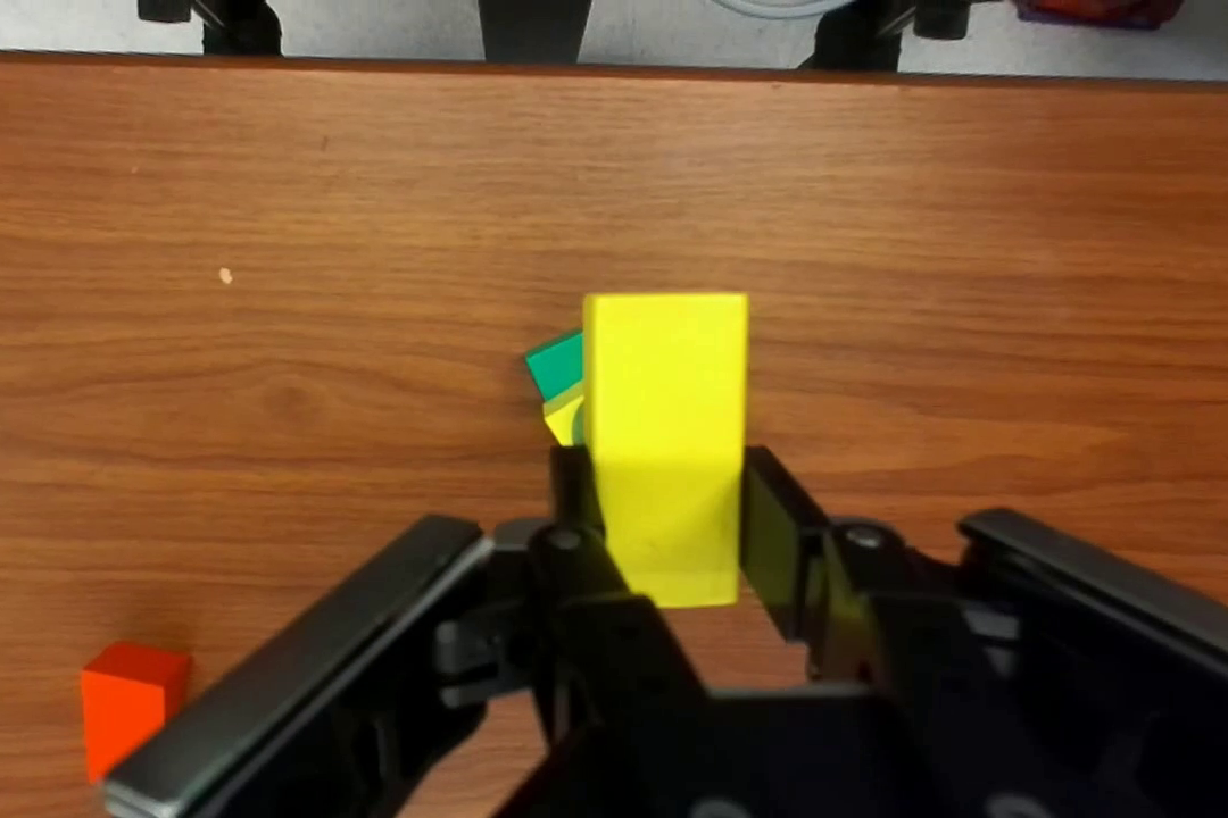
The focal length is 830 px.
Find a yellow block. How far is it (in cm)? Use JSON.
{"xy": [665, 342], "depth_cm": 15.9}
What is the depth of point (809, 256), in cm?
29.4
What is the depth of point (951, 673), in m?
0.090
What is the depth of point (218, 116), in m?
0.290
